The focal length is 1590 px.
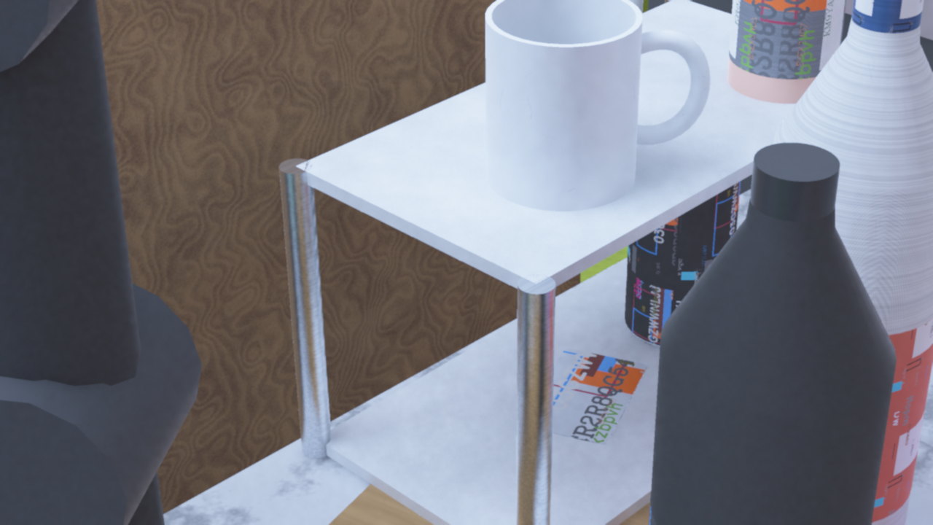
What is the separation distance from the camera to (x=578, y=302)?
1050mm

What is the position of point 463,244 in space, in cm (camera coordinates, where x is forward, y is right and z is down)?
(76.3, -0.1, -0.9)

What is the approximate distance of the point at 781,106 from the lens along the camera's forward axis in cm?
89.0

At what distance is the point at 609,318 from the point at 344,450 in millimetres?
212

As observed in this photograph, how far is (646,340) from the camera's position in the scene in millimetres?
1000

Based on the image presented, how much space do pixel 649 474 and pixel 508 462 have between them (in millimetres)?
80

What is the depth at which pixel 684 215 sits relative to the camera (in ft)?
3.101

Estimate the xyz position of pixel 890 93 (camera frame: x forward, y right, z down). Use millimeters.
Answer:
(705, 187, -75)

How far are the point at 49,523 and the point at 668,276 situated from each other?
0.465 meters

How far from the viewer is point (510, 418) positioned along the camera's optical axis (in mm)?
941

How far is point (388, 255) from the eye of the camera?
1.241 m

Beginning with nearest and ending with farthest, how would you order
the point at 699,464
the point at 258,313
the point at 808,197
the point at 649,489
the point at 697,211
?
the point at 808,197
the point at 699,464
the point at 649,489
the point at 697,211
the point at 258,313

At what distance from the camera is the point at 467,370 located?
984 mm

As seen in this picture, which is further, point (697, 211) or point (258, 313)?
point (258, 313)

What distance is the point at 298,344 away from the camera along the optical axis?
88.4 centimetres

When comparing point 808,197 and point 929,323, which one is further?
point 929,323

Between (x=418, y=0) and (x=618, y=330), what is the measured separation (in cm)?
30.4
